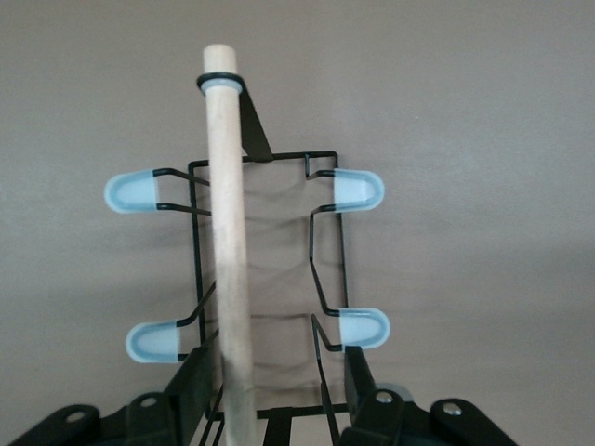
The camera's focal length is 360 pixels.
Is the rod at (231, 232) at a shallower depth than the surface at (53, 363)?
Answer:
yes
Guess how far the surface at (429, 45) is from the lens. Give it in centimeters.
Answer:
31.6 cm
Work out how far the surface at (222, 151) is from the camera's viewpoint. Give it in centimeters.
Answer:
14.1 cm
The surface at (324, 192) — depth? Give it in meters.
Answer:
0.316 m
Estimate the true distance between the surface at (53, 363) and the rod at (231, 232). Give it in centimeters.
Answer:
28.7 cm
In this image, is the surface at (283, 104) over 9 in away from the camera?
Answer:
yes
